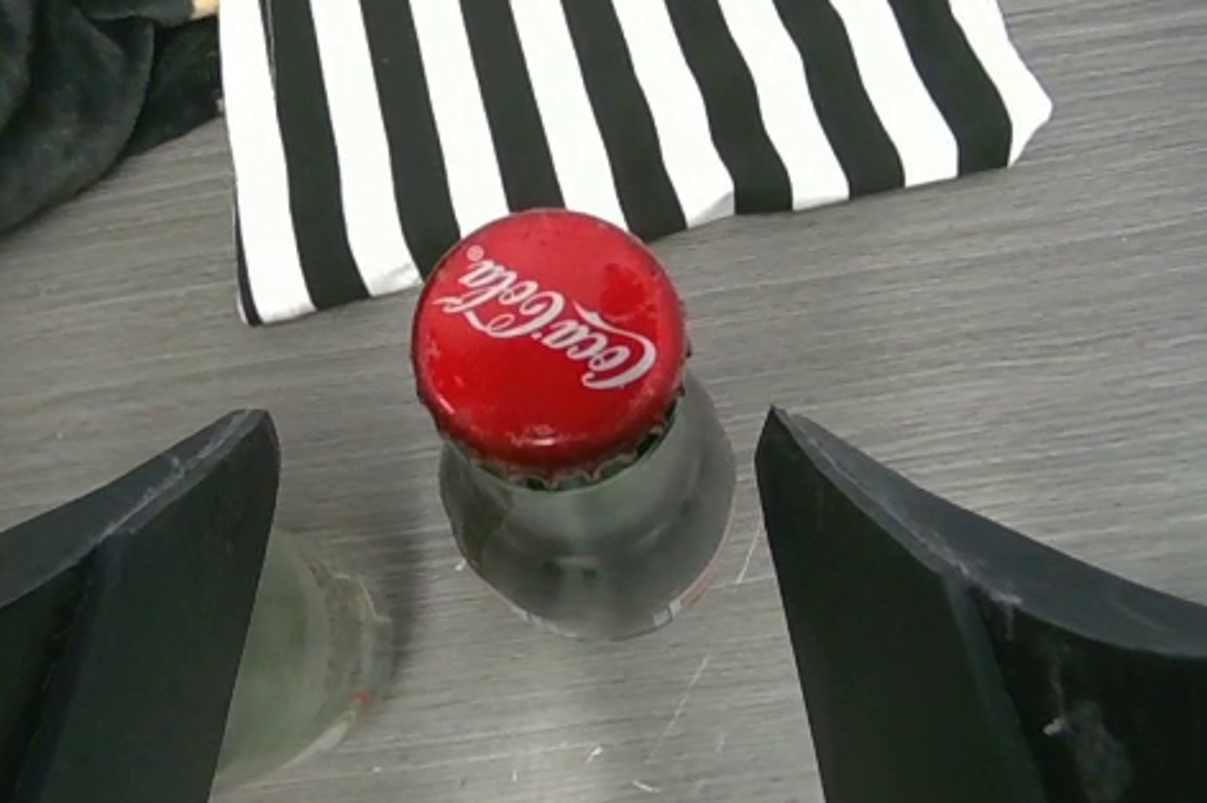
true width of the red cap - 26mm
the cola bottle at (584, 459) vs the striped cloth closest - The cola bottle
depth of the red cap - 95mm
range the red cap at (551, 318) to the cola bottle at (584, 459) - 14mm
